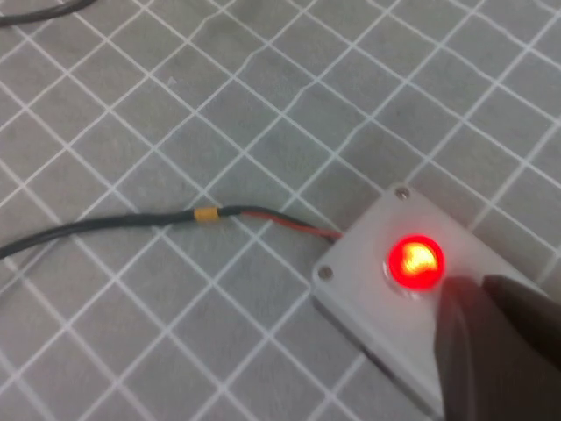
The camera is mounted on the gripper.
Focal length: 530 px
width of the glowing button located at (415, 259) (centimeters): 3
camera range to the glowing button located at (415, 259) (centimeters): 26
